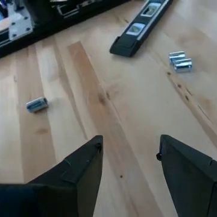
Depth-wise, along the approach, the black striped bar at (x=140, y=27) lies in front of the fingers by 10.0 inches.
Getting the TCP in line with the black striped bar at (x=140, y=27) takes 1.2 inches right and 2.9 inches up.
